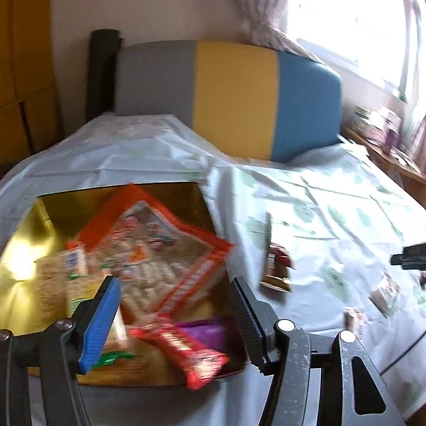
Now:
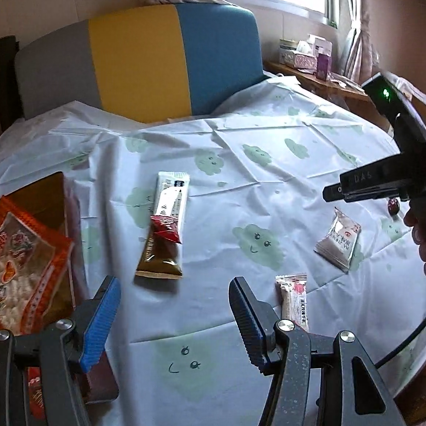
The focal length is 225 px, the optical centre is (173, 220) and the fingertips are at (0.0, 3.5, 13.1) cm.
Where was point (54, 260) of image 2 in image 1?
[212, 257]
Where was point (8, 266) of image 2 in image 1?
[139, 249]
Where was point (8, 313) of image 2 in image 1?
[137, 292]
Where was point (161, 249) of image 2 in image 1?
[278, 270]
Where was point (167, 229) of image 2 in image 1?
[286, 256]
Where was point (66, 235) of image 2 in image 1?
[219, 239]
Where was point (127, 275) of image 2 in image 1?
[252, 283]
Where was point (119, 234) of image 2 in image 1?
[243, 250]
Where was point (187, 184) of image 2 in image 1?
[290, 226]
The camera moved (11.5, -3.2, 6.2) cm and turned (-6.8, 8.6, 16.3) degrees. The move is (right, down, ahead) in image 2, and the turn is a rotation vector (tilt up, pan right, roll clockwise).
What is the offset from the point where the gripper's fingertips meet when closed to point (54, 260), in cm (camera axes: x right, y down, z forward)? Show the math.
Match in image 1: (212, 257)
Lens distortion: too large to triangulate
Depth by eye ≈ 17.8 cm
Right of the camera ≈ -10.6 cm
Down from the camera ≈ 3.6 cm
Offset = (right, down, depth) − fingertips = (-10.6, 3.6, 17.8) − (0.0, 3.5, 13.1) = (-10.6, 0.1, 4.7) cm
If I closed now, would that point be between the fingertips? no
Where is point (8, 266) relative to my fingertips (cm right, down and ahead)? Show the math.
Match in image 1: (139, 249)
Lens distortion: too large to triangulate
Depth by eye ≈ 20.4 cm
Right of the camera ≈ -19.1 cm
Down from the camera ≈ 5.3 cm
Offset = (right, down, depth) − fingertips = (-19.1, 5.3, 20.4) − (0.0, 3.5, 13.1) = (-19.1, 1.8, 7.3) cm
If I closed now, would that point be between the fingertips? no
